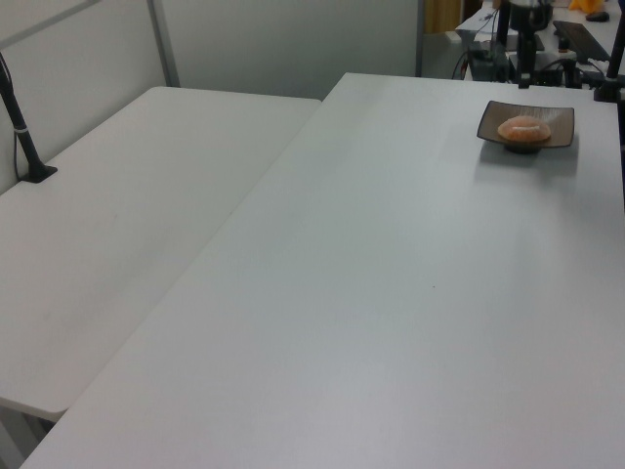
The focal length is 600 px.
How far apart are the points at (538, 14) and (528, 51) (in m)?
0.073
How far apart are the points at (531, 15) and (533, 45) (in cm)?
6.0
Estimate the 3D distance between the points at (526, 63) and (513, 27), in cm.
12.3
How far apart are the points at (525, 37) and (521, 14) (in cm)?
4.7
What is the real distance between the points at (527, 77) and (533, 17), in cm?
11.9
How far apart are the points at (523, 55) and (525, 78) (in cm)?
5.7
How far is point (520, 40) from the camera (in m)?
1.237
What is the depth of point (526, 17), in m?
1.191
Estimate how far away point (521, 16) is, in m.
1.195
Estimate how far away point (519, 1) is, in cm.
117.9
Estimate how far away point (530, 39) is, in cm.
121.5
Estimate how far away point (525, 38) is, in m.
1.213
